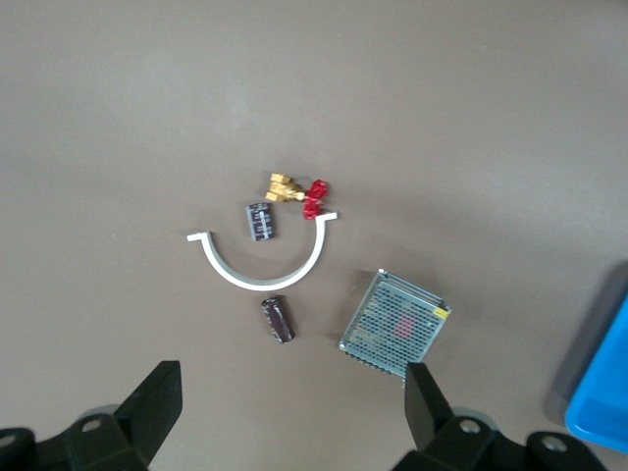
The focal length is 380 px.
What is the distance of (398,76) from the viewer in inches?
18.48

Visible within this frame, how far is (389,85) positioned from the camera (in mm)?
472

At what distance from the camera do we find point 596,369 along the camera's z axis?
506 millimetres

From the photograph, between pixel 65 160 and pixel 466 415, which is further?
pixel 65 160

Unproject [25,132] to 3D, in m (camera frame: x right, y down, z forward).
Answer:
(-0.388, -0.142, 0.501)

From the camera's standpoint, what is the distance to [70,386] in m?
0.58

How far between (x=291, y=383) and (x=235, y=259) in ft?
0.67

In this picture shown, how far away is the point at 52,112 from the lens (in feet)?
1.62

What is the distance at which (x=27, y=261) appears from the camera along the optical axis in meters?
0.54

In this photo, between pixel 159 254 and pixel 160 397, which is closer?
pixel 160 397

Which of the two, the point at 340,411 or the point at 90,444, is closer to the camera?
the point at 90,444

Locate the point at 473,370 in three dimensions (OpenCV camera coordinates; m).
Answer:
(0.227, 0.190, 0.550)

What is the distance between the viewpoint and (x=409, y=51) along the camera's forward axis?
46.3 centimetres

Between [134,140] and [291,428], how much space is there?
0.47 meters

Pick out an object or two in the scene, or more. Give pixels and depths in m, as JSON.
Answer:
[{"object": "capacitor", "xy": [279, 320], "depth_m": 0.522}]

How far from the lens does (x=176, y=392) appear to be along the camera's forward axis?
0.15 m

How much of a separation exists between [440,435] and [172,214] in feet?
1.58

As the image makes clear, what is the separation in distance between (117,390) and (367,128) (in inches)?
21.04
